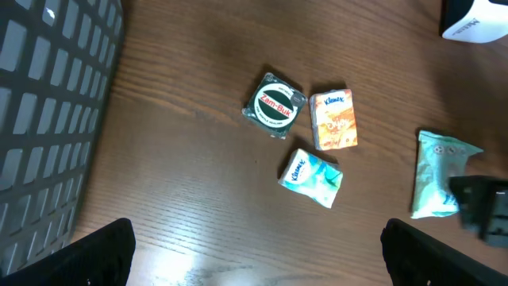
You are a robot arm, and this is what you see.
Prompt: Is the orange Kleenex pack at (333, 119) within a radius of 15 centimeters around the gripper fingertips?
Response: No

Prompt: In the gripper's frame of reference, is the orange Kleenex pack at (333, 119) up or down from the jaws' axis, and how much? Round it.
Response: Down: 5 centimeters

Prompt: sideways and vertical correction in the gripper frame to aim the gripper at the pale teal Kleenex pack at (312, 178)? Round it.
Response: Right: 7 centimeters, down: 11 centimeters

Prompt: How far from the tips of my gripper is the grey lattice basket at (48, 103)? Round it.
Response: Approximately 18 centimeters

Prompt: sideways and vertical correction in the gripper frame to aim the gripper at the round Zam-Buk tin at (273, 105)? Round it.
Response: Right: 2 centimeters, down: 3 centimeters

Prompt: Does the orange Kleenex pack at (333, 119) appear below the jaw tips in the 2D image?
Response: No

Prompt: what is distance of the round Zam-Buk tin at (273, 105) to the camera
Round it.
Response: Approximately 32 centimeters

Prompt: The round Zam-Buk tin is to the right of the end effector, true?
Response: Yes

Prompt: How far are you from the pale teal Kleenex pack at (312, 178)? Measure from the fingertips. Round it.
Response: Approximately 24 centimeters

